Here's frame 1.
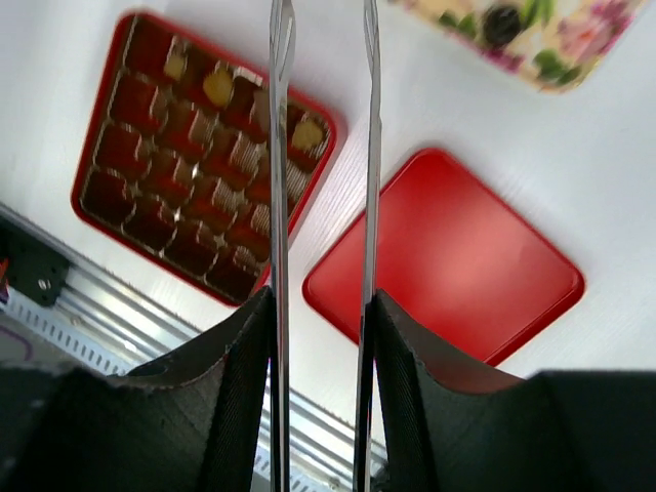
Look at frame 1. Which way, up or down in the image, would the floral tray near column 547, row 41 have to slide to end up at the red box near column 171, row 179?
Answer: Down
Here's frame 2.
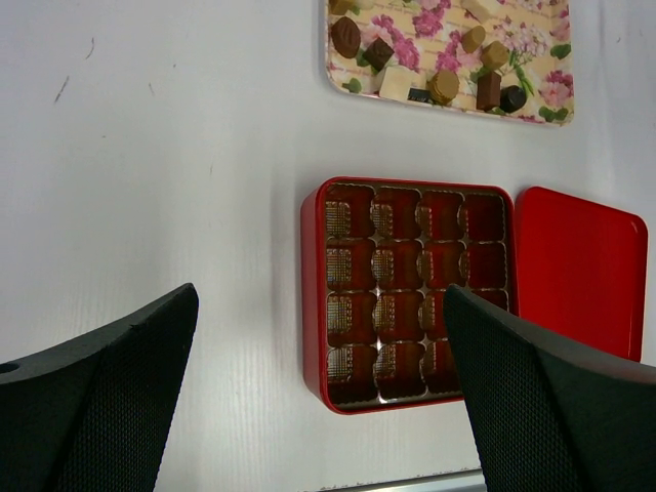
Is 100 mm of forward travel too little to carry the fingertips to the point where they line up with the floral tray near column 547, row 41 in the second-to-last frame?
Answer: Yes
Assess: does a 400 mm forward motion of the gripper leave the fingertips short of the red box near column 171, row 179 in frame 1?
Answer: No
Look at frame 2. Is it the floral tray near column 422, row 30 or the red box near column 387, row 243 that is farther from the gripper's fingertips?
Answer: The floral tray
